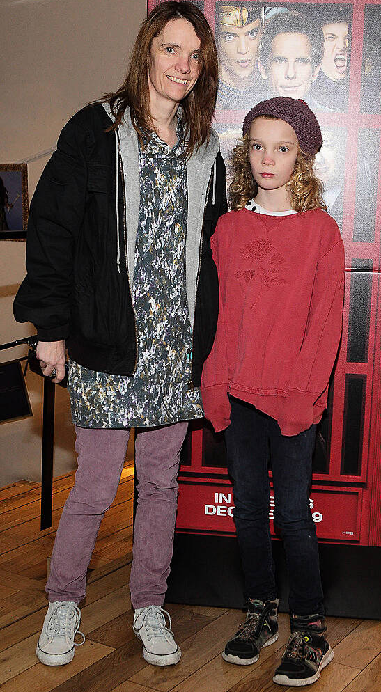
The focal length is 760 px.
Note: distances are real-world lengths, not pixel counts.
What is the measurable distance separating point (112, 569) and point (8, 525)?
0.60 meters

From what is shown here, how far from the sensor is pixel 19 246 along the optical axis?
497cm

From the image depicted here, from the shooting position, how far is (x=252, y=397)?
177 centimetres

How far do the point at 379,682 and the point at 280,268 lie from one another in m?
1.01

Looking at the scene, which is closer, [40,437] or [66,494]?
[66,494]

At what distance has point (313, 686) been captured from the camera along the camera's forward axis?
1781 mm

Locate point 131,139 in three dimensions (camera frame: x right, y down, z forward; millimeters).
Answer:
(-132, -467, 1705)

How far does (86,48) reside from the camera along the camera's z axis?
448 centimetres

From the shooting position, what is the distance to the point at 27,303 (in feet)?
5.51

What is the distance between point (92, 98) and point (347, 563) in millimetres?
3372

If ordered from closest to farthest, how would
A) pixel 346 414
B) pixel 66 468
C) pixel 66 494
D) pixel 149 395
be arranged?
pixel 149 395
pixel 346 414
pixel 66 494
pixel 66 468

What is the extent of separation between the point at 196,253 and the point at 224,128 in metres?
0.43

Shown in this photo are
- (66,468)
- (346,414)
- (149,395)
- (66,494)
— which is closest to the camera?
(149,395)

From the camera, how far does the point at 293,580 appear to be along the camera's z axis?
72.6 inches

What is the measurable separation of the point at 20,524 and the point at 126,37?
2.88m

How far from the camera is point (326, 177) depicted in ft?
6.55

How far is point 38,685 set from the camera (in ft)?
5.69

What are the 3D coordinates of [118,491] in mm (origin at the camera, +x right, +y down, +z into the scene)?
(-308, 626, 3246)

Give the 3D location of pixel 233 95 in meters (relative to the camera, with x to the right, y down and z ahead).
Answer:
(0.11, -0.67, 2.00)

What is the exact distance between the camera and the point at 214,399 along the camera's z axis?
1.83 m

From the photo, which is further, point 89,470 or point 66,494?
point 66,494

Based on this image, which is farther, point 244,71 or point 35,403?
point 35,403

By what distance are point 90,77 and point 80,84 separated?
84 mm
